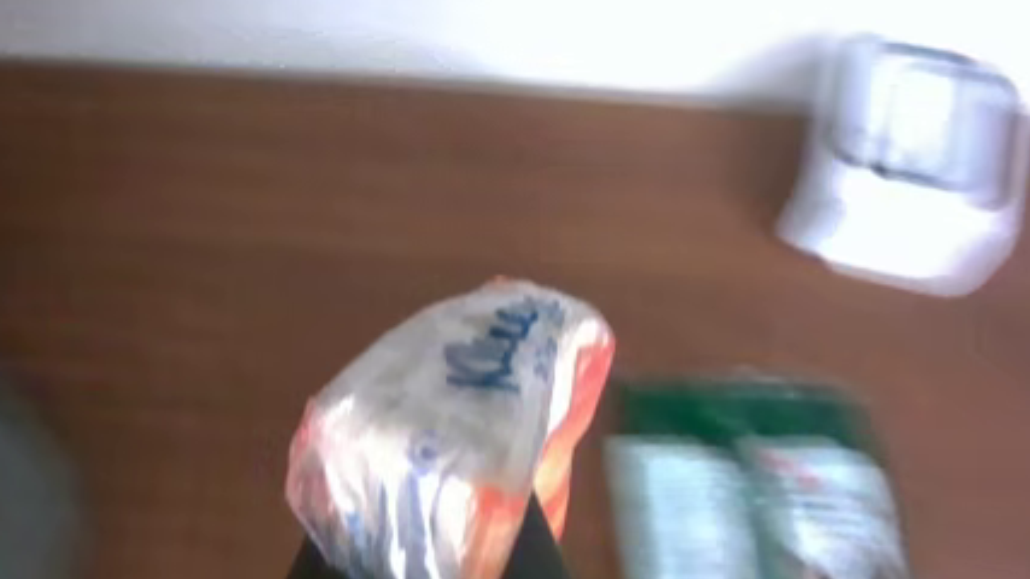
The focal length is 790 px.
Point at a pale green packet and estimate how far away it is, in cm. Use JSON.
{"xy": [758, 522], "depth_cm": 40.3}
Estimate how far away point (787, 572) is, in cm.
38.9
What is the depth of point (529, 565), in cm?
6.5
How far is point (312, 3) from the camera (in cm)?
53.8
